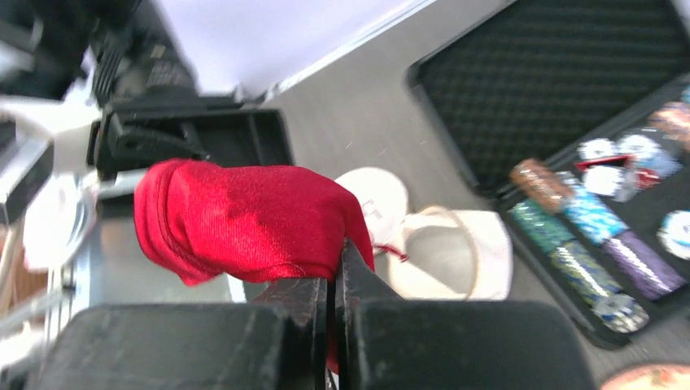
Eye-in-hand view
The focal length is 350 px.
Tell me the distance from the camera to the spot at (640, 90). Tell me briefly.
Roughly 46.7 cm from the viewpoint.
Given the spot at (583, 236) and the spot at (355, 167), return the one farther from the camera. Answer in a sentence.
The spot at (355, 167) is the farther one.
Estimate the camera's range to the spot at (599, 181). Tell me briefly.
Depth: 43.3 cm.
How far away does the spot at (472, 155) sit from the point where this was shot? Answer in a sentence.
It's roughly 48.8 cm from the lens.
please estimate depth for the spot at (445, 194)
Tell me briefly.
56.0 cm, roughly.
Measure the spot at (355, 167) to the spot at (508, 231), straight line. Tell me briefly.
Around 28.4 cm, point to point.
